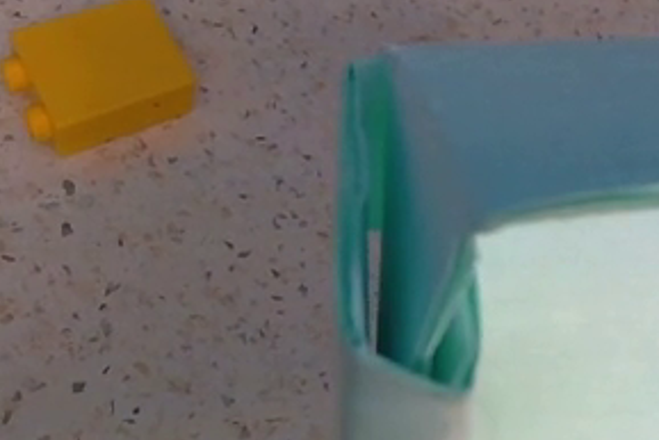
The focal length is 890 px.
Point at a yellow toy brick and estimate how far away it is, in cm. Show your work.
Position in the image: (108, 76)
Edge pixels: (35, 95), (175, 48)
Apparent span = √((175 − 35)² + (95 − 48)²) = 148 px
Real span ≈ 3.8 cm
Distance = focal length × real span / apparent span = 890 × 3.8 / 148 = 22.9 cm
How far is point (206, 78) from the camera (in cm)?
25.4
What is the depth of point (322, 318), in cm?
22.8
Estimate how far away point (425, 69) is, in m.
0.08
